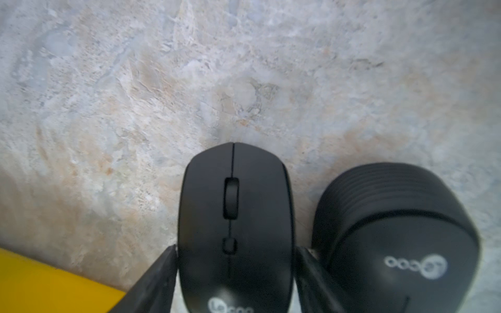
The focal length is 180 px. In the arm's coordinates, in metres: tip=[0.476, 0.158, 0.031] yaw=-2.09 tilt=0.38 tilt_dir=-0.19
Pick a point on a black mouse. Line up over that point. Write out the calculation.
Black mouse: pixel (233, 211)
Going straight down, the gripper lands at: (243, 256)
Error right in the picture ≈ -0.004 m
Error up in the picture ≈ 0.029 m
Picture right, in the arm's axes = (cos(yaw), sin(yaw)) = (cos(-2.09), sin(-2.09)) = (-0.496, -0.868)
Picture up, in the arm's axes = (-sin(yaw), cos(yaw)) = (0.868, -0.496)
Move = error right × picture right + error up × picture up = -0.004 × (-0.496, -0.868) + 0.029 × (0.868, -0.496) = (0.027, -0.011) m
Goal = tip + move = (0.476, 0.158) + (0.027, -0.011) = (0.503, 0.147) m
Distance to move = √(0.027² + (-0.011)²) = 0.029 m
Lined up already (within 0.02 m)? 0.029 ≥ 0.02, so no
